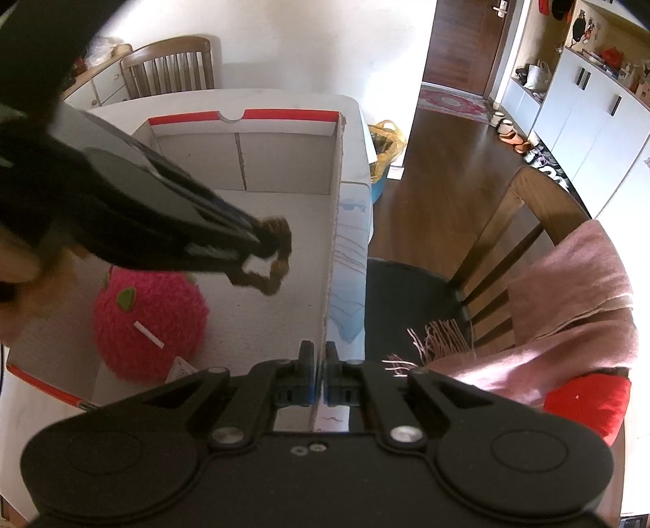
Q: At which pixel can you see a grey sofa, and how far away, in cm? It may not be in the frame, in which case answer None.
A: None
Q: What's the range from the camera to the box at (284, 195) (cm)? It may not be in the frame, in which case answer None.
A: 34.5 cm.
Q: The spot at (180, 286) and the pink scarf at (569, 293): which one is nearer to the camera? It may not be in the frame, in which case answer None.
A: The spot at (180, 286) is the nearer one.
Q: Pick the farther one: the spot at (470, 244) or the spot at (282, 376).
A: The farther one is the spot at (470, 244).
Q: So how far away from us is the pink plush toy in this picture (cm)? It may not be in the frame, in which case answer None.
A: 18.6 cm, roughly.
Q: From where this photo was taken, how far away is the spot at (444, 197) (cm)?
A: I'd say 146.7 cm.
